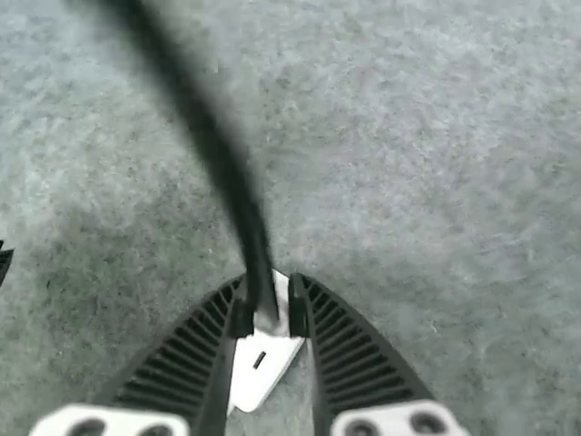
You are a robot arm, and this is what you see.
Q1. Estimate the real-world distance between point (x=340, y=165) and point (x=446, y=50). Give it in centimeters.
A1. approx. 7.9 cm

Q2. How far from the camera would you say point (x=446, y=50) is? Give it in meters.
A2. approx. 0.200 m

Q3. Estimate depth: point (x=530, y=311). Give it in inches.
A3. approx. 6.7 in

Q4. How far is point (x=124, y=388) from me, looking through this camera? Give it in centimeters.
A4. approx. 7.9 cm

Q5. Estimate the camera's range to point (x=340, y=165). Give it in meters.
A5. approx. 0.189 m

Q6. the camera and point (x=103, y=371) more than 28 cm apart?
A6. no

